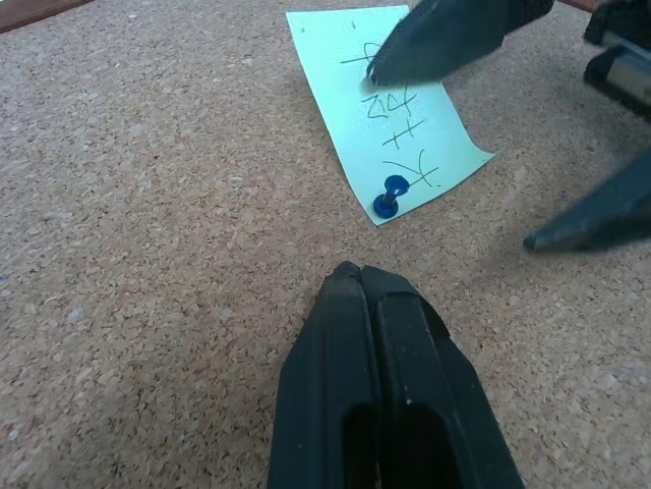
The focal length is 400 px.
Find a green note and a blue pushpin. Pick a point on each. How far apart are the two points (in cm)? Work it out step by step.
Green note: pixel (405, 131), depth ≈ 13.8 cm
Blue pushpin: pixel (385, 206), depth ≈ 11.9 cm
Offset across the image ≈ 3.0 cm
Depth offset = 13.8 − 11.9 = 1.9 cm
Straight-line distance = √(offset across the image² + depth offset²) = √(3.0² + 1.9²) = 3.6 cm
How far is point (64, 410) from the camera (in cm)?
8.5
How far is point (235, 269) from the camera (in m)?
0.106
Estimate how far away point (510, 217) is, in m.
0.124
